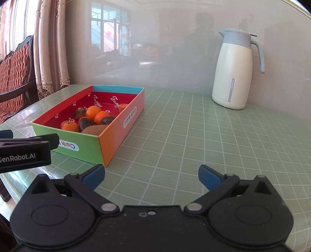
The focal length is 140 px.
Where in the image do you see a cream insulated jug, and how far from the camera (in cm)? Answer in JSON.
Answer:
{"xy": [233, 78], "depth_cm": 36.8}

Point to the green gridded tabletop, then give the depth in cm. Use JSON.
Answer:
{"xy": [194, 147], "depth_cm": 25.8}

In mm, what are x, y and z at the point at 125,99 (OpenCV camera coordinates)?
(-75, -92, 398)

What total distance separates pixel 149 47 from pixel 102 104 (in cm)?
31.6

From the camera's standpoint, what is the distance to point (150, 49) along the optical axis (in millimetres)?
523

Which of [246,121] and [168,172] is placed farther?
[246,121]

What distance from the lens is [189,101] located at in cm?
45.7

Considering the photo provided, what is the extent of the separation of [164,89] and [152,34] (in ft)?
0.787

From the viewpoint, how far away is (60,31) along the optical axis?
500 mm

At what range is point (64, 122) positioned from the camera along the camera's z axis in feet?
0.898

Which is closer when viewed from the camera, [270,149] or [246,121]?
[270,149]

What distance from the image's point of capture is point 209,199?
0.201ft

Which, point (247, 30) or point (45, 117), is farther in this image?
point (247, 30)

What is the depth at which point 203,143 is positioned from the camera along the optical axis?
0.268 metres

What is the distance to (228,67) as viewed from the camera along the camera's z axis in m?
0.368

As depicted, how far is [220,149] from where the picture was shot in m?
0.252

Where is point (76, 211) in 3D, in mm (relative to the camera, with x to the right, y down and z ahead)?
(-32, 34, 49)

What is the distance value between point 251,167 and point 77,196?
25.9cm

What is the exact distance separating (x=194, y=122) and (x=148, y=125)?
4.35 inches
